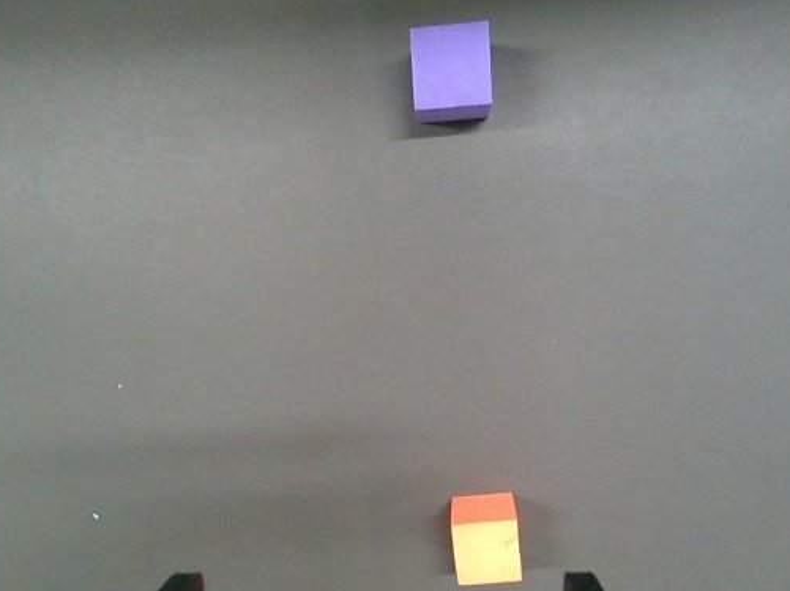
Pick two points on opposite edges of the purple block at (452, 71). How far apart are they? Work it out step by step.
Real size ≈ 6.0 cm
Edge pixels: (413, 74), (490, 69)
Size in pixels = √((490 - 413)² + (74 - 69)²) = 77 px
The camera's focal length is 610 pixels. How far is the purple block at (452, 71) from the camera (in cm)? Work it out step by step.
Depth = focal length × real size / size in pixels = 610 × 6.0 / 77 = 47.5 cm
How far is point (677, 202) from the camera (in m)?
0.537
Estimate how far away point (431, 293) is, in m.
0.572
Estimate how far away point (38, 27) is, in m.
0.542
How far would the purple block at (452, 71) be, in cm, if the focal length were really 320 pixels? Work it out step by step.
Depth = focal length × real size / size in pixels = 320 × 6.0 / 77 = 24.9 cm
